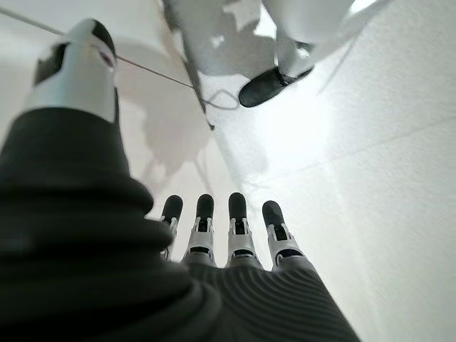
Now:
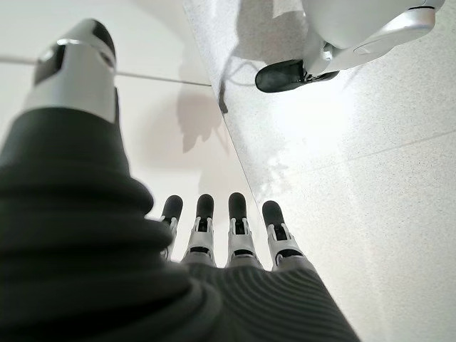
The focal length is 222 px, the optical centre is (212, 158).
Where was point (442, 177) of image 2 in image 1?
[423, 171]
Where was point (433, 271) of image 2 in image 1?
[423, 268]
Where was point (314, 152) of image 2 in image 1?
[299, 152]
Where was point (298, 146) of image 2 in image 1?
[283, 146]
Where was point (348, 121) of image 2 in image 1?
[330, 120]
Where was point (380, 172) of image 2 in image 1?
[363, 169]
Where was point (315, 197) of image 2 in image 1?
[303, 197]
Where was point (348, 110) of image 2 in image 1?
[329, 109]
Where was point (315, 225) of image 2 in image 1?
[305, 226]
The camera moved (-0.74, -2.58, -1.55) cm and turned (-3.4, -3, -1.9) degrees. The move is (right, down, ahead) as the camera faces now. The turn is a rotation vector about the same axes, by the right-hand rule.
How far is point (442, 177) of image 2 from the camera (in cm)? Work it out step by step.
Same point in image 1: (423, 171)
Lens distortion: too large to triangulate
Depth by eye ≈ 55.0 cm
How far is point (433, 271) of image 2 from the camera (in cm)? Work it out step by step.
Same point in image 1: (423, 268)
Lens distortion: too large to triangulate
Depth by eye ≈ 59.4 cm
